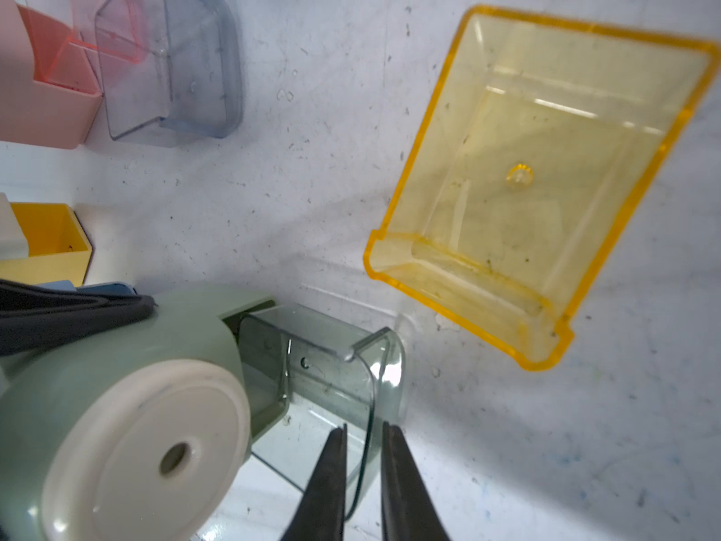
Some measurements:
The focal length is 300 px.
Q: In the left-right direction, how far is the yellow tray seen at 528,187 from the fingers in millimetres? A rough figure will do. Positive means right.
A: 47
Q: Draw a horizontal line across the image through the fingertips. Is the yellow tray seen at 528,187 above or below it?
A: above
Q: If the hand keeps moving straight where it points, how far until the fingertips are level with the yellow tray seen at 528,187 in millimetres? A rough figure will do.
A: 26
